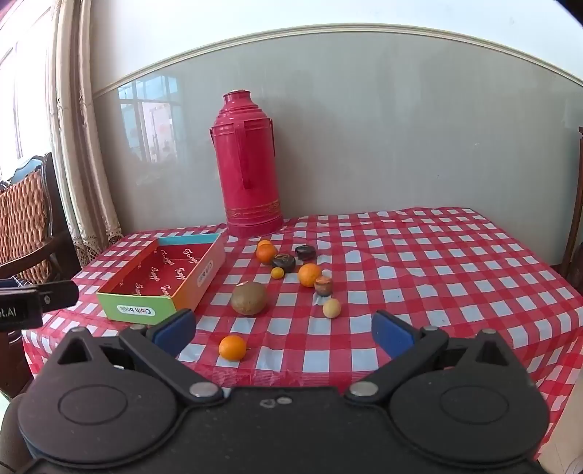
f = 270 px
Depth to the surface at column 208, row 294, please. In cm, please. 45.3 cm.
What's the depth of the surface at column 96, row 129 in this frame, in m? 0.684 m.
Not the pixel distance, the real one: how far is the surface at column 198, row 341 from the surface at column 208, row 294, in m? 0.120 m.
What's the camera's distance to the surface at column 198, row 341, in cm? 34.4 cm.
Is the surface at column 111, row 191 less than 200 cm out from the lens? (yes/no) Yes.
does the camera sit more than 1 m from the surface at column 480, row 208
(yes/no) No.
